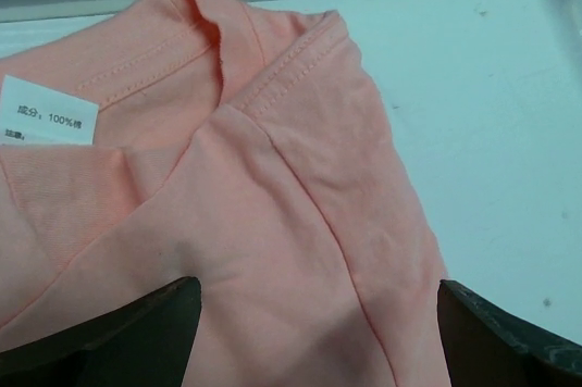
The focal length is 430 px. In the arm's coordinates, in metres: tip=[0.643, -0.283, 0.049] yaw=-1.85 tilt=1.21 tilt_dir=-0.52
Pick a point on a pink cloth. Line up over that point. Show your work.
Pink cloth: pixel (286, 249)
Going straight down, the gripper lands at: (291, 294)
Offset right in the picture ≈ -0.002 m
Offset up in the picture ≈ 0.018 m
Picture right, in the arm's axes = (cos(yaw), sin(yaw)) = (cos(-1.85), sin(-1.85)) = (-0.276, -0.961)
Picture up, in the arm's axes = (-sin(yaw), cos(yaw)) = (0.961, -0.276)
Move = offset right × picture right + offset up × picture up = -0.002 × (-0.276, -0.961) + 0.018 × (0.961, -0.276) = (0.018, -0.003) m
Target = tip + move = (0.643, -0.283) + (0.018, -0.003) = (0.661, -0.286) m
Distance to move = √(0.018² + (-0.003)²) = 0.018 m
Already lined up (within 0.02 m)? 0.018 < 0.02, so yes
